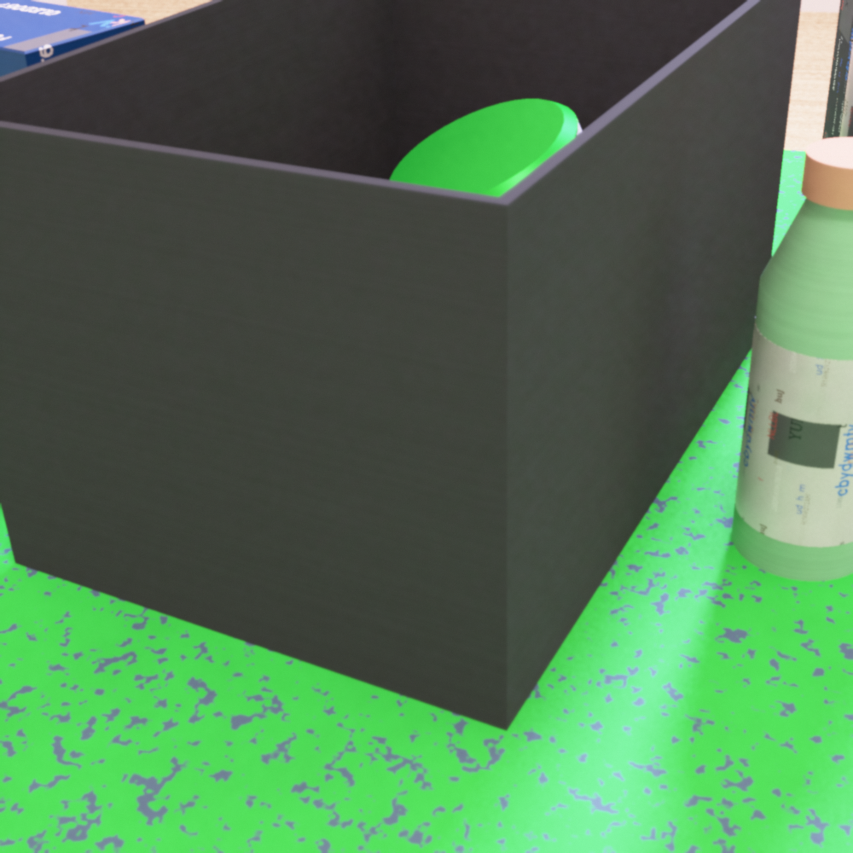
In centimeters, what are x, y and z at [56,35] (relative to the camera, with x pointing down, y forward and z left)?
(-15.0, 48.7, 14.2)

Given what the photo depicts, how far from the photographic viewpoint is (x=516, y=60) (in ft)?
1.981

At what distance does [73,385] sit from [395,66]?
30.0 cm

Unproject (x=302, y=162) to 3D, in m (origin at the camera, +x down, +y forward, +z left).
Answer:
(-0.120, 0.579, 0.057)

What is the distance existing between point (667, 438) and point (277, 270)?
203 mm

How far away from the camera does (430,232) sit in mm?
315

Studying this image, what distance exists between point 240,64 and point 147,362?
0.188 meters

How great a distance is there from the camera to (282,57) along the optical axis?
54.7 cm

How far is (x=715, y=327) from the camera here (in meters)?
0.522

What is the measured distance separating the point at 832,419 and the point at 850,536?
5.0 cm

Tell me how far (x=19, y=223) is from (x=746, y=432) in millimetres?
250

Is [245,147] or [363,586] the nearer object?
[363,586]

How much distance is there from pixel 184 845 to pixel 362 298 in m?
0.160

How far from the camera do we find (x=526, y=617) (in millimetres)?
382

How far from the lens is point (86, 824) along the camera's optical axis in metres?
0.362

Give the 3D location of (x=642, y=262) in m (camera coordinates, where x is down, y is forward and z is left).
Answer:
(-0.053, 0.410, -0.070)

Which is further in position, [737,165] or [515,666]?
[737,165]

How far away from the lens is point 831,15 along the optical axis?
474.7 cm

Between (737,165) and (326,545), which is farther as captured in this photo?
(737,165)

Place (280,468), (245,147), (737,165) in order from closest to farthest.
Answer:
1. (280,468)
2. (737,165)
3. (245,147)

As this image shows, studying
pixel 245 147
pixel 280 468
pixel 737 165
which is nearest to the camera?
pixel 280 468

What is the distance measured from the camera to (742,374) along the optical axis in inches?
22.74

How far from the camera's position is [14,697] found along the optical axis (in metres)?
0.408
